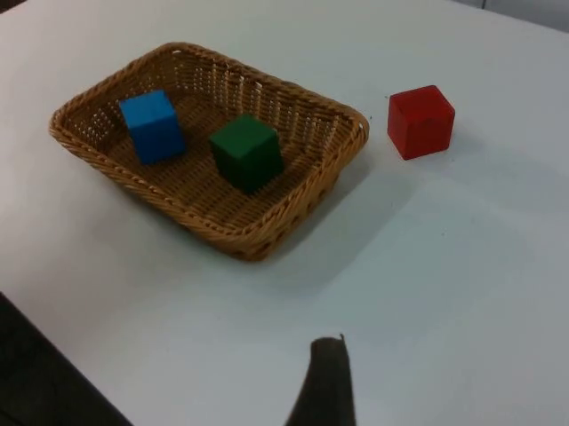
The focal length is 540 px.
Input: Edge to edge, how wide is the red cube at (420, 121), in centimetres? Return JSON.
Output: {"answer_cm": 7.3}
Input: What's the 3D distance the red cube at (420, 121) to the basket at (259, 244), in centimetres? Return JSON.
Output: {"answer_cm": 20.2}
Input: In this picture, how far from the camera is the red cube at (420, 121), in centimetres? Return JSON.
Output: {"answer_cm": 52.3}
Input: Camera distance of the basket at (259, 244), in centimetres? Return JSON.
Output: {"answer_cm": 46.1}
